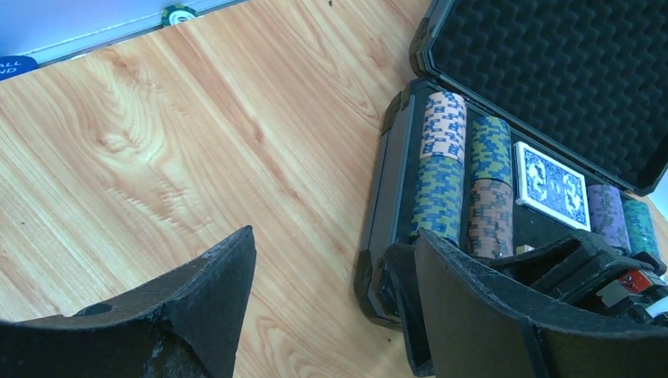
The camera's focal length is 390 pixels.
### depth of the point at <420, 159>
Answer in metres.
0.305 m.

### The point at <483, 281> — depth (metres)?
0.093 m.

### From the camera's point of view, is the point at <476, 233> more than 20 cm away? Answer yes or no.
Yes.

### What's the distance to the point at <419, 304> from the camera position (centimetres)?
20.8 cm.

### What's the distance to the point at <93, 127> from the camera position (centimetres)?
25.6 cm.

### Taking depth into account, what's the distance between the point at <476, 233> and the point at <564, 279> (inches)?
5.8 in.

